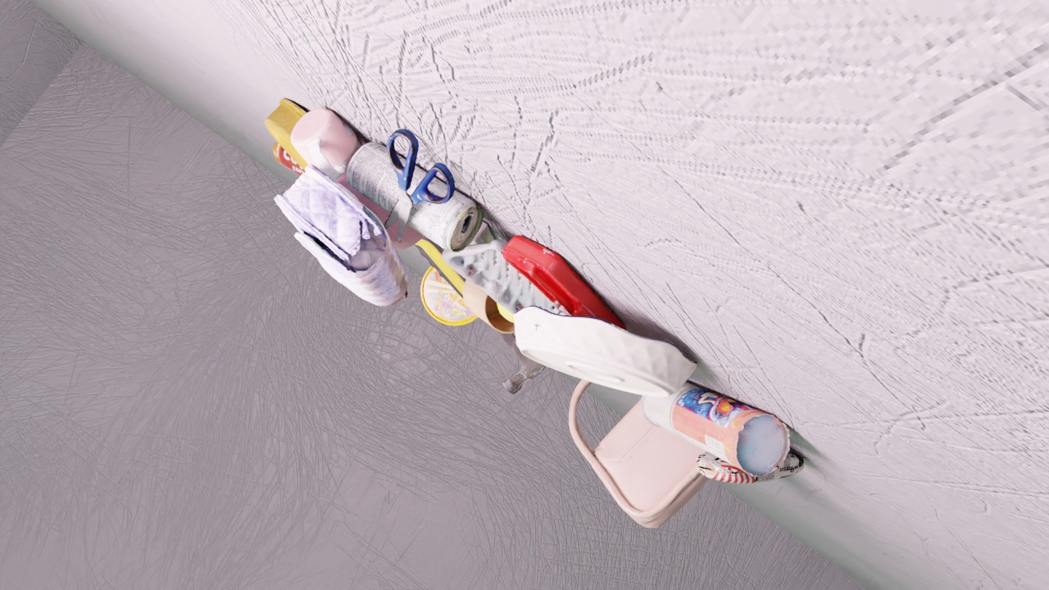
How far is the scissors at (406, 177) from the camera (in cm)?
73.0
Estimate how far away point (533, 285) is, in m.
0.824
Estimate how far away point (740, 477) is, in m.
0.892
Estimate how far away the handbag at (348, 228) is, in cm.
83.3
